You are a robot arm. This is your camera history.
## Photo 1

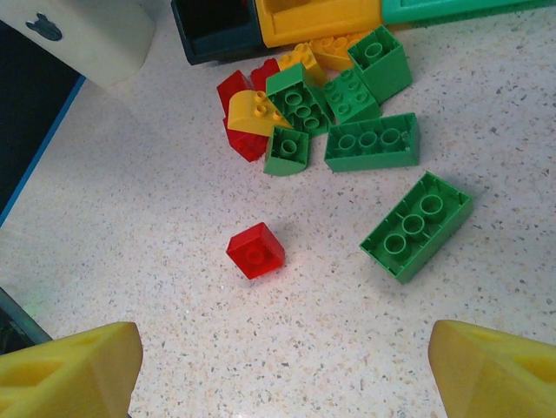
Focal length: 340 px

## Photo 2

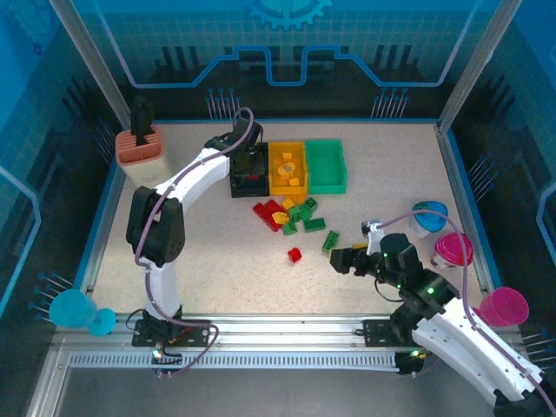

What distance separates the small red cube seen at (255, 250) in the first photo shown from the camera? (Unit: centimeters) 25.2
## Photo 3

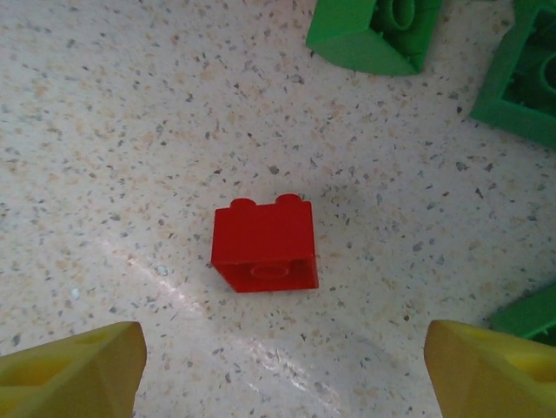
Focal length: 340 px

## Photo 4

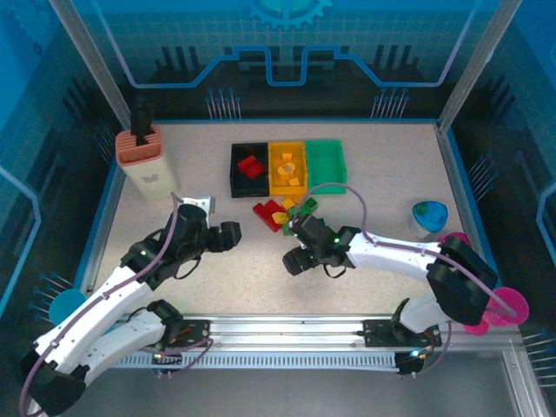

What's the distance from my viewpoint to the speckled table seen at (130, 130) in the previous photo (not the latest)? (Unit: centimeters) 14.2
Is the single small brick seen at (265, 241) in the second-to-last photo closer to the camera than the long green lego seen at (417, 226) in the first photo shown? yes
